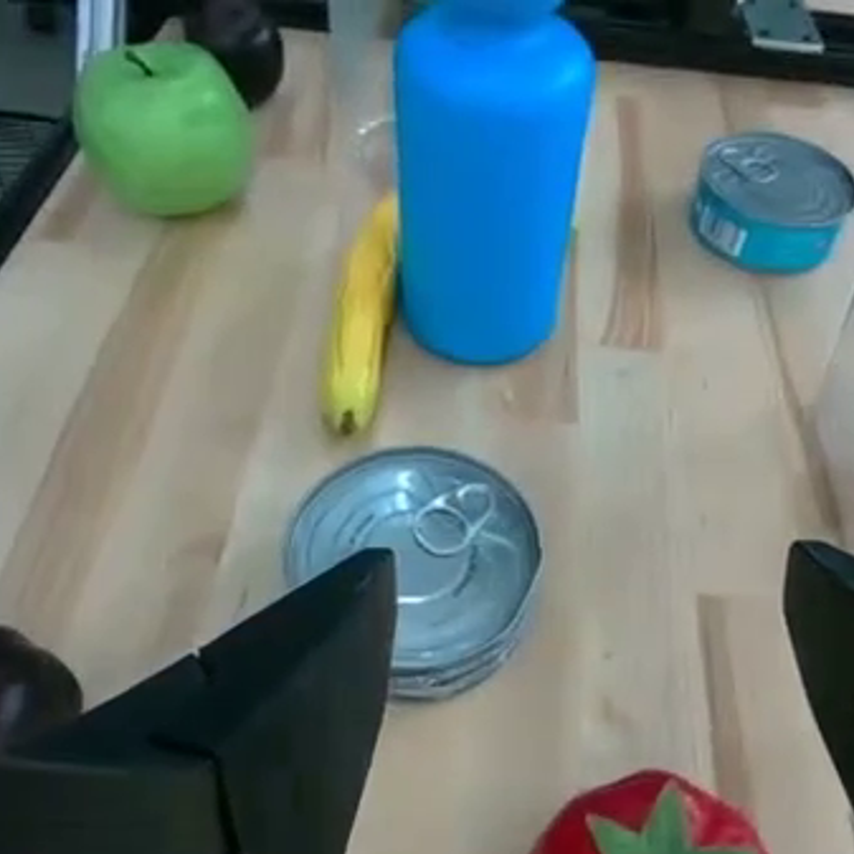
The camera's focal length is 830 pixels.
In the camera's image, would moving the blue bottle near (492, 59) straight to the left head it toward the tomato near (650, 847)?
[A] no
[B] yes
A
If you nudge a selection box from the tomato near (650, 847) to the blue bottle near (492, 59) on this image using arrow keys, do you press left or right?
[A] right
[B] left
B
